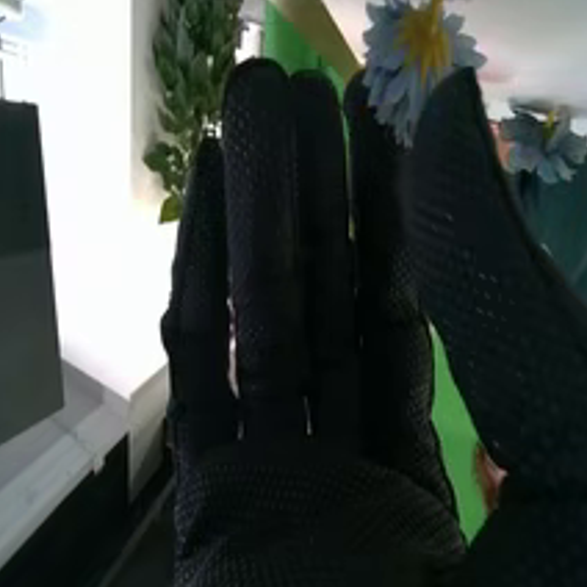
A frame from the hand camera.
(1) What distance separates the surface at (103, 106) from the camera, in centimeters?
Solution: 219.3
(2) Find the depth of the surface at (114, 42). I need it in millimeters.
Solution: 2104
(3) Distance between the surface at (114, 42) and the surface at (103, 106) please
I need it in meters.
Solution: 0.262
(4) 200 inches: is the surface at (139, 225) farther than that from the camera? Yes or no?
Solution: no
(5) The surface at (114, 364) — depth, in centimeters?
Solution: 253.9
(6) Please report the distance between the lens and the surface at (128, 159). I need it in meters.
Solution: 2.222
